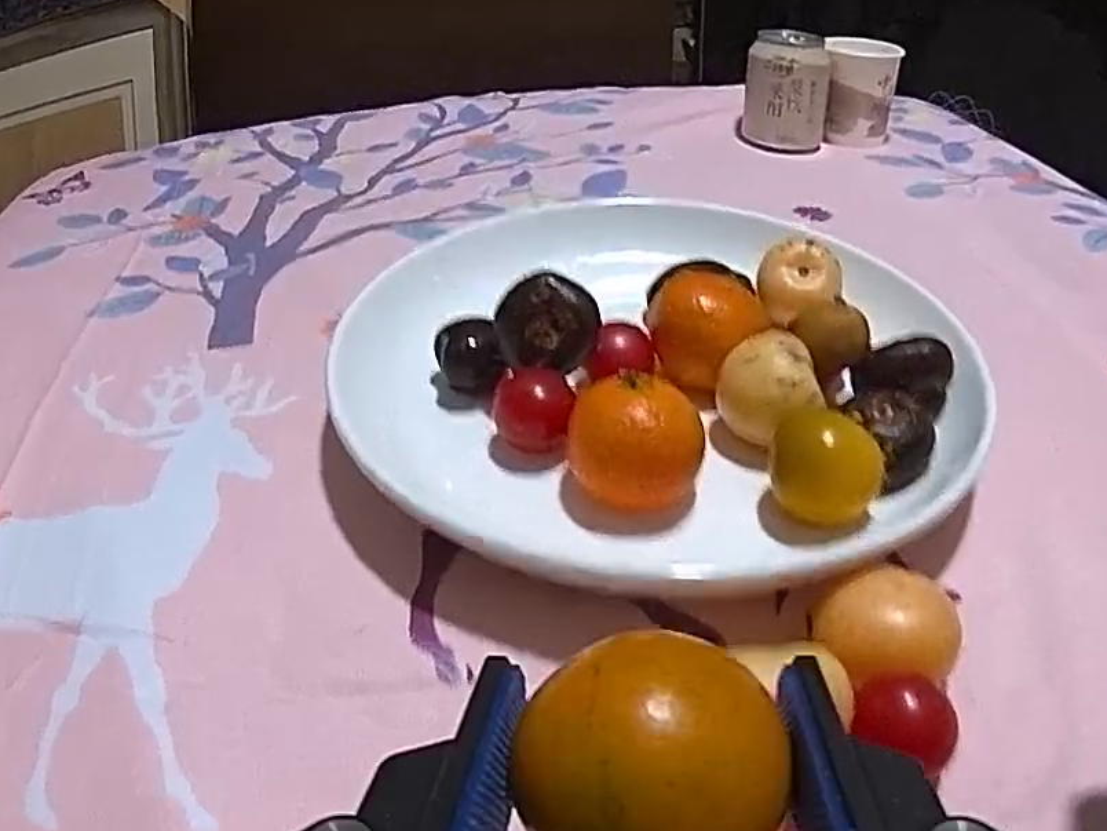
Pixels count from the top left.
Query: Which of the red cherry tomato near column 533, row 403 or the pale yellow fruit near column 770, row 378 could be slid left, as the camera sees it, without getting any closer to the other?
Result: the red cherry tomato
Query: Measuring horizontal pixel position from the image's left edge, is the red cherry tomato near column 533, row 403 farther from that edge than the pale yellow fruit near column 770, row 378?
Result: no
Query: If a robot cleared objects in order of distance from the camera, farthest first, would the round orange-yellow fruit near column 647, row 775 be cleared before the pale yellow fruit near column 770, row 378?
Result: no
